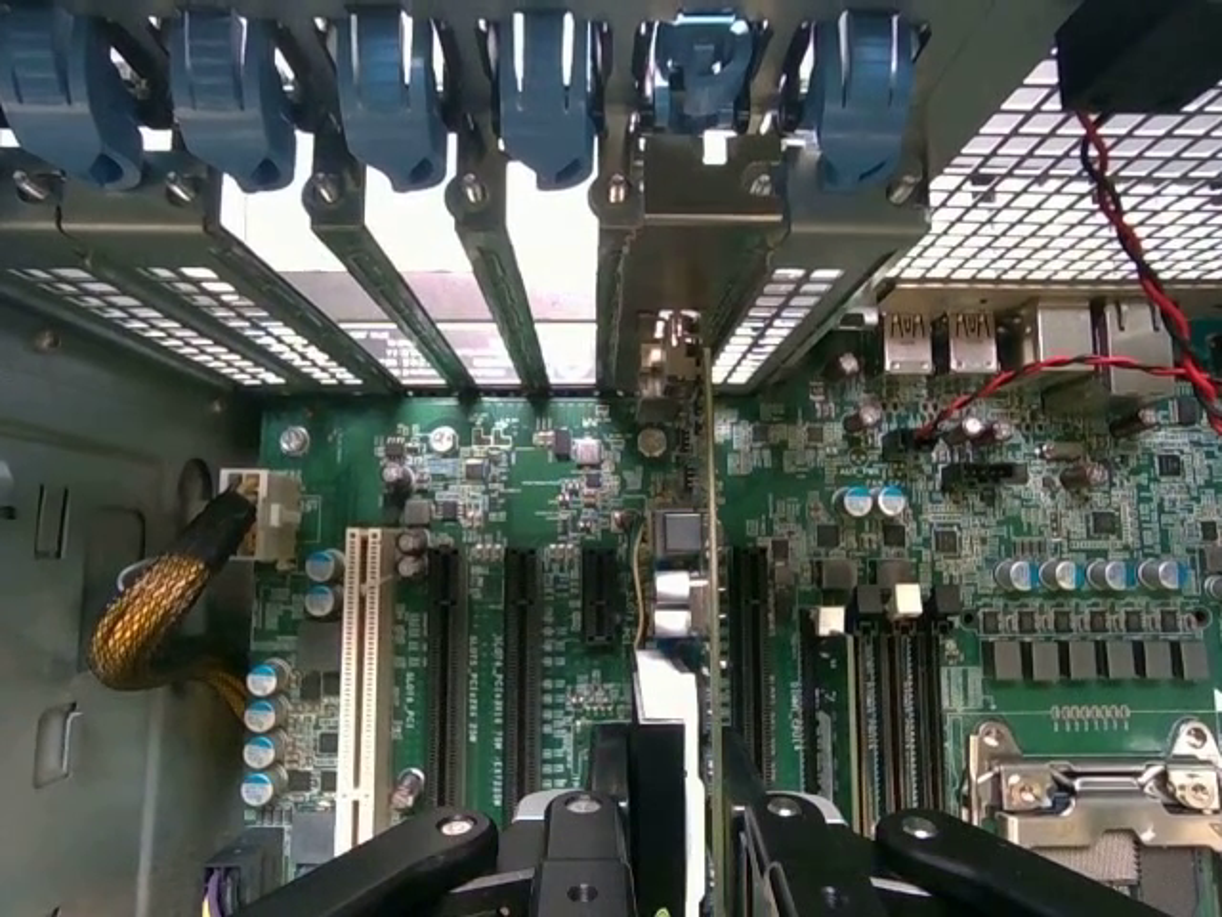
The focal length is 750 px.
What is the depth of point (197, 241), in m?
0.108
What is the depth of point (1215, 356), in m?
0.215
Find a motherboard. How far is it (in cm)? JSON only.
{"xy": [556, 575], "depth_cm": 20.9}
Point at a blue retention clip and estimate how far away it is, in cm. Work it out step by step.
Pixel: (545, 86)
Opposite edges: (501, 102), (591, 99)
Span in pixels = √((591 − 501)² + (102 − 99)²) = 90 px
Real span ≈ 1.1 cm
Distance = focal length × real span / span in pixels = 750 × 1.1 / 90 = 9.2 cm
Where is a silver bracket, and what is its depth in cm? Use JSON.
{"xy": [697, 213], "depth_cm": 10.7}
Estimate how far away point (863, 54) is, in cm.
9.1
